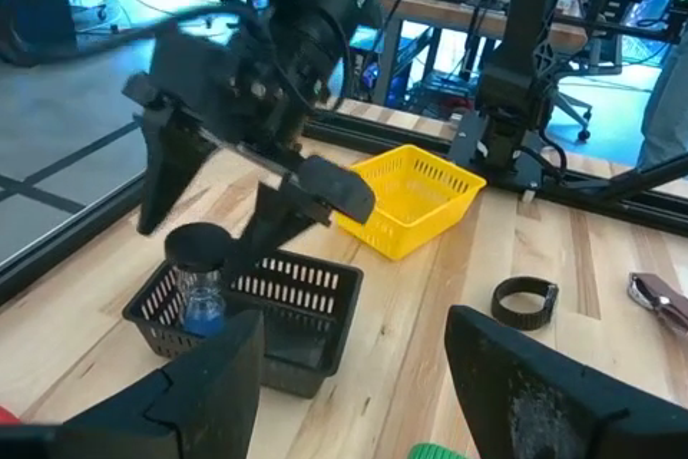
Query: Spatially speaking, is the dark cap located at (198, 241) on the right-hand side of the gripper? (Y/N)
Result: N
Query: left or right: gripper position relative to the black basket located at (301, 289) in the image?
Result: right
